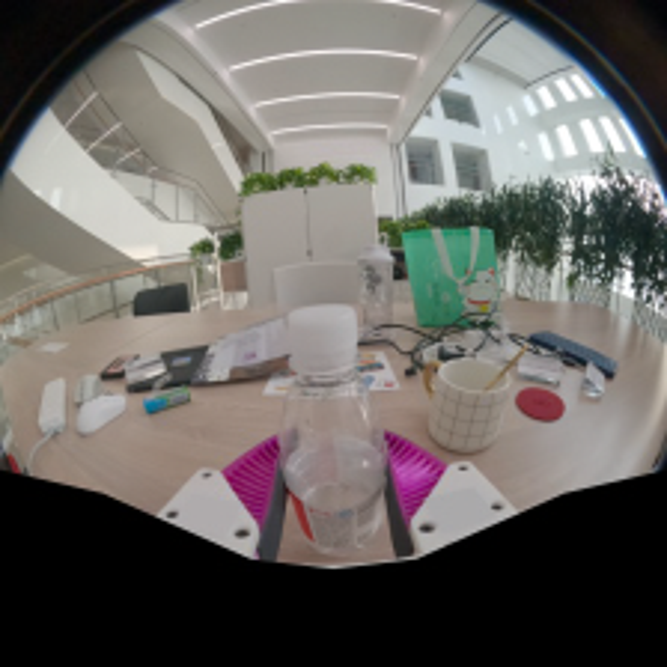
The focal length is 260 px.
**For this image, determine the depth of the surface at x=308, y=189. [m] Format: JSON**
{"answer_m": 2.59}

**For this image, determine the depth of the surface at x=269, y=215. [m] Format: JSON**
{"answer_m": 2.69}

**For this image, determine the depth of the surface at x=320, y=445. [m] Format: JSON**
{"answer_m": 0.09}

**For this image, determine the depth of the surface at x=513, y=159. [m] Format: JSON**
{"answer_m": 3.50}

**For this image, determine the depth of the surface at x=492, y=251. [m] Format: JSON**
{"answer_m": 0.55}

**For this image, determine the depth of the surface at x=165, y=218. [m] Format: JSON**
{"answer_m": 3.81}

